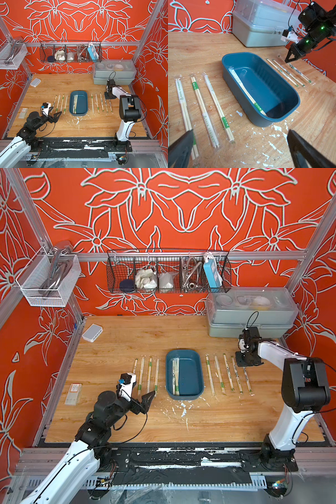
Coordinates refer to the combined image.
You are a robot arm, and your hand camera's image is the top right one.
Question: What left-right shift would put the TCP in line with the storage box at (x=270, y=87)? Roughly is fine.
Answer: Right: 5 inches.

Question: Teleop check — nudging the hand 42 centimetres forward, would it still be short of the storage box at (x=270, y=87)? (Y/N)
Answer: N.

